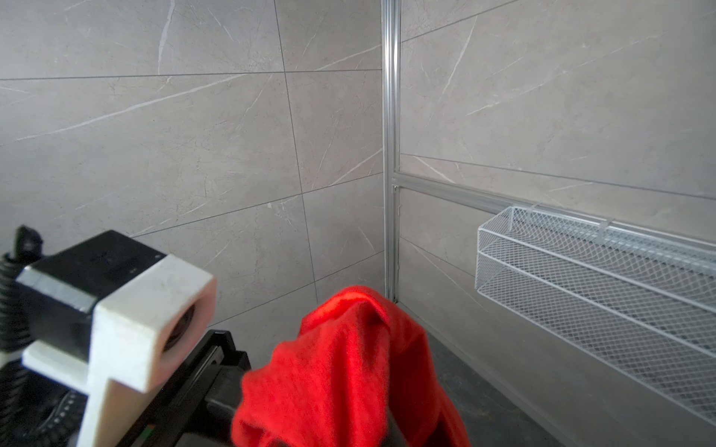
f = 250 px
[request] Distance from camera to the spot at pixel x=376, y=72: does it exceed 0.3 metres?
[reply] yes
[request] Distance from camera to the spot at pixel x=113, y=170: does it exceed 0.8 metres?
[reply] no
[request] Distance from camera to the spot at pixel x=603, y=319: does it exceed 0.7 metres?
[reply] no
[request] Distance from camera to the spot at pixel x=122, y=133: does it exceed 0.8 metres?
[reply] no
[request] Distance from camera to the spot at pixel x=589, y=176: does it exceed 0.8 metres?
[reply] no
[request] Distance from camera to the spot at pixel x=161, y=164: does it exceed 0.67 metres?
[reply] no
